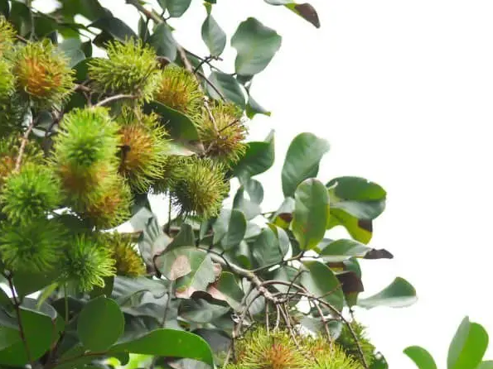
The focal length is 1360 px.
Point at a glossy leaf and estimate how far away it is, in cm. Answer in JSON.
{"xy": [302, 161], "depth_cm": 131.8}
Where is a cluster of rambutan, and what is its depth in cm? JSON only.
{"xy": [77, 145], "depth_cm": 94.0}
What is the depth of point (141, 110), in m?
1.043
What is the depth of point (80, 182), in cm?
95.2
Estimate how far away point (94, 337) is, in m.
1.060
